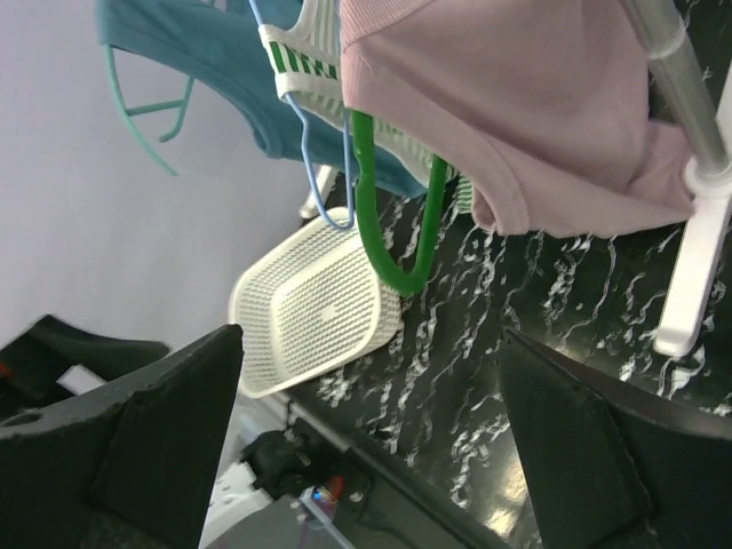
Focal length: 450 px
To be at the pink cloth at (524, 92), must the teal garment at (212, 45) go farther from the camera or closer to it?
Closer.

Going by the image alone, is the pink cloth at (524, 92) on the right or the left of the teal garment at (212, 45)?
Right.

